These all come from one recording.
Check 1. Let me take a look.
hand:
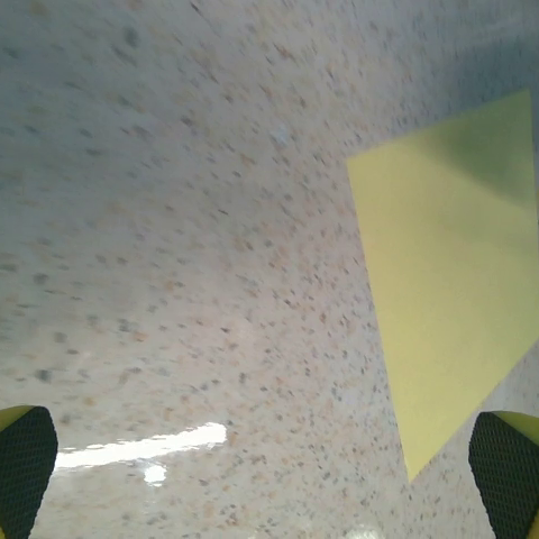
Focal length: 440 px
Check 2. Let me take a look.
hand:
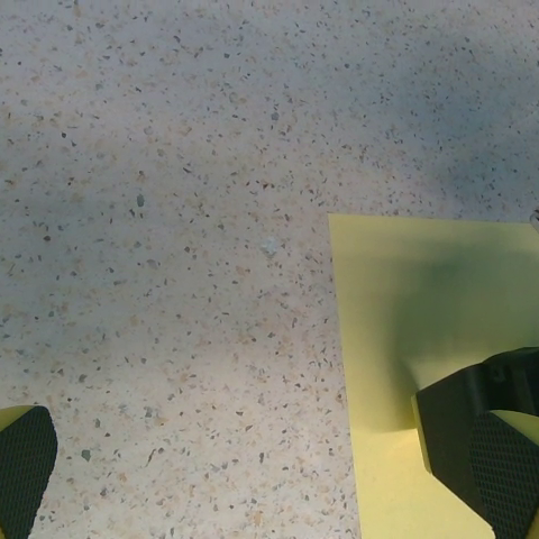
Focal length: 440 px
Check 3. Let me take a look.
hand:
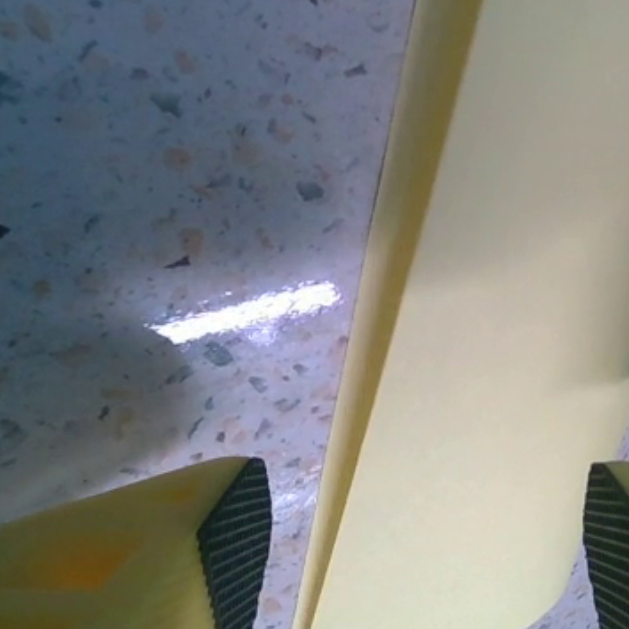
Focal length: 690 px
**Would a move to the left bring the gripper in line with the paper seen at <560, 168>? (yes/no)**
no

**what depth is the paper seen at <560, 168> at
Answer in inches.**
5.0

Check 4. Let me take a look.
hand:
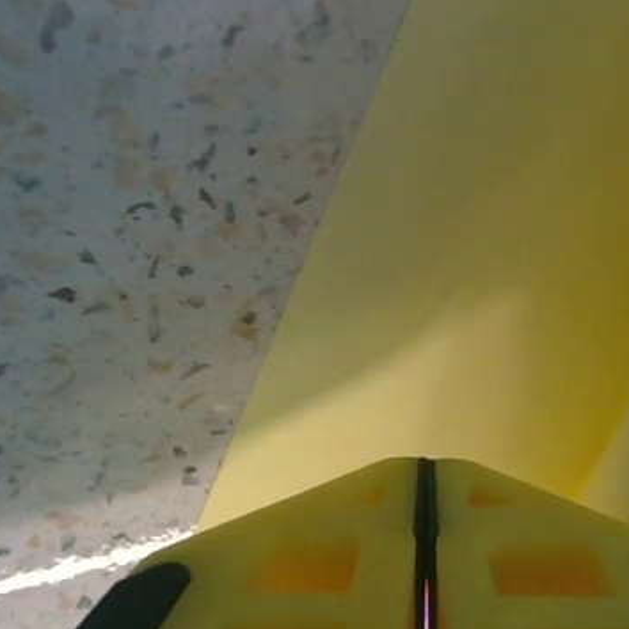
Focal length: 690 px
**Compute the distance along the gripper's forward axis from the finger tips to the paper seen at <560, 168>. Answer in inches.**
1.5

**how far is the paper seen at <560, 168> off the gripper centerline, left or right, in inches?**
0.8 right

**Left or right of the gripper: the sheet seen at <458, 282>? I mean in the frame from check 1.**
right

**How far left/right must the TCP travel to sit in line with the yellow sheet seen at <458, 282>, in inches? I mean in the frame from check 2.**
4.5 right

